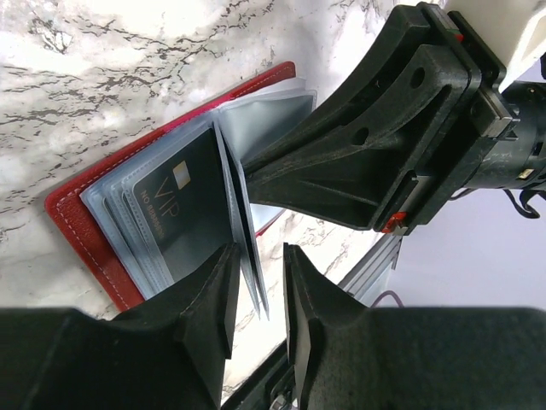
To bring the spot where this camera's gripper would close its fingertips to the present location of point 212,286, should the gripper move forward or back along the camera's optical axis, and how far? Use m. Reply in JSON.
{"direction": "back", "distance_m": 0.056}

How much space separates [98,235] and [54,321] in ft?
0.392

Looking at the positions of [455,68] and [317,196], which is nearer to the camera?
[455,68]

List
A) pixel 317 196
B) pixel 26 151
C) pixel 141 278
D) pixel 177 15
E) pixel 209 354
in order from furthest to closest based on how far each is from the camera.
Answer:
1. pixel 317 196
2. pixel 141 278
3. pixel 177 15
4. pixel 26 151
5. pixel 209 354

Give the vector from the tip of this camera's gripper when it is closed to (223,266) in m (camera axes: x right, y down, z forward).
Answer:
(-0.011, 0.000, -0.038)

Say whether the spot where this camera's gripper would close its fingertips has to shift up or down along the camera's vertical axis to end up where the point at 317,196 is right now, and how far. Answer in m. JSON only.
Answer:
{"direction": "up", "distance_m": 0.026}

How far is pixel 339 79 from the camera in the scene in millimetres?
272

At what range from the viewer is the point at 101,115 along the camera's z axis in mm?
129

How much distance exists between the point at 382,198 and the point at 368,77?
59 mm

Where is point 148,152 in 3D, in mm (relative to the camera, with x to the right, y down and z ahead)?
(-56, -25, 146)

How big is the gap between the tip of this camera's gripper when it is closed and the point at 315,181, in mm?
52

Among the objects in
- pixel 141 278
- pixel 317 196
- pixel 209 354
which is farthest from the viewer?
pixel 317 196

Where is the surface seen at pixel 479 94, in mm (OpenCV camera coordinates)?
(75, -42, 122)

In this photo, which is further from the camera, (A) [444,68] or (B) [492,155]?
(B) [492,155]

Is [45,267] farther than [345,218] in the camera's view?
No

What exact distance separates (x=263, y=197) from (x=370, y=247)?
1.190 feet

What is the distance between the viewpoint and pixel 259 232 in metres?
0.245

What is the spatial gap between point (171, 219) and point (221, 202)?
0.034 meters

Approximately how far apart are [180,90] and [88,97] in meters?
0.043

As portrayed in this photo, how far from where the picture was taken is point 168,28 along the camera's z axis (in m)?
0.140

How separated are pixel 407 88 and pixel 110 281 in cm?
15.2

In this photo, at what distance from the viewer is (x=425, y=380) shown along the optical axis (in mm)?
30

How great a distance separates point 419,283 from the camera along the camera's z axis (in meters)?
0.646

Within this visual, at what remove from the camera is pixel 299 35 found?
0.213m

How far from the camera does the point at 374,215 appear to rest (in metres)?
0.182

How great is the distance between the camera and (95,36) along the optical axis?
0.389ft

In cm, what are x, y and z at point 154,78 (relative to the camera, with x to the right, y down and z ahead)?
(-5.2, -5.6, 14.2)
